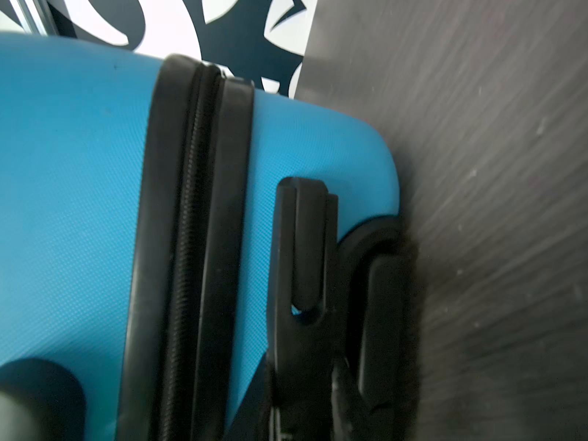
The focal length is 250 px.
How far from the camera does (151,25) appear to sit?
0.407 metres

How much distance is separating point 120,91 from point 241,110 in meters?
0.049

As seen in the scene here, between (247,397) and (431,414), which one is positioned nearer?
(247,397)

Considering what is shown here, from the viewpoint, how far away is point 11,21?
0.388 meters

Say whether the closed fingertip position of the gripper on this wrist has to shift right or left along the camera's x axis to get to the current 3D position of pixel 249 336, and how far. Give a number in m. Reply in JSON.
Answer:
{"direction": "left", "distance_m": 0.018}

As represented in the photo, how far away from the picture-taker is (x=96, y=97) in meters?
0.101

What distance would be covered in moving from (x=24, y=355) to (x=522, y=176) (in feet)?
0.563

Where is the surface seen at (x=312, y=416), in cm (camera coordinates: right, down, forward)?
(0.6, 5.8, 7.8)

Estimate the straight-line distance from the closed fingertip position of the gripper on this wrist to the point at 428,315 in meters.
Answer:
0.065

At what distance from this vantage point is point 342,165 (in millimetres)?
111

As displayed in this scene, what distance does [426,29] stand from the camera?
5.16 inches

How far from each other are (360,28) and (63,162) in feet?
0.755

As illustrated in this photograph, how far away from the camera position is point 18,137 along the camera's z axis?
0.305ft

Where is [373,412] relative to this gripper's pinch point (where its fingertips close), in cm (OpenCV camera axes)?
(3.2, 2.6, 1.0)

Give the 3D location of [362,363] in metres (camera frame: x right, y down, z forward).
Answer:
(0.029, 0.057, 0.103)

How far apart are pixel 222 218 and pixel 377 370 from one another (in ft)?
0.288

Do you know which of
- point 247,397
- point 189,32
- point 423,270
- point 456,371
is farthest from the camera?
point 189,32

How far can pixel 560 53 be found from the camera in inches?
2.86

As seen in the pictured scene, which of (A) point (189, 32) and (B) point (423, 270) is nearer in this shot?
(B) point (423, 270)

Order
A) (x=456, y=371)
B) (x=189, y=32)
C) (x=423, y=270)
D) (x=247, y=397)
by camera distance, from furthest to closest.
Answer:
(x=189, y=32) → (x=423, y=270) → (x=456, y=371) → (x=247, y=397)

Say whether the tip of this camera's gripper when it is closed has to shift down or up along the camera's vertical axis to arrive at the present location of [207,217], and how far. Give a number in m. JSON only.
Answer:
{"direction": "up", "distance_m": 0.052}

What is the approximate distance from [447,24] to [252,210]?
0.126 m

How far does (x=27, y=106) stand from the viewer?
0.096 meters

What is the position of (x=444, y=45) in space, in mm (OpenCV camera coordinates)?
(73, -80, 118)

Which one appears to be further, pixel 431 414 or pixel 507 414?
pixel 431 414

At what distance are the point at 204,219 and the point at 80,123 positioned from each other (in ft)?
0.196

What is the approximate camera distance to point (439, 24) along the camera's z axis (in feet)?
0.402
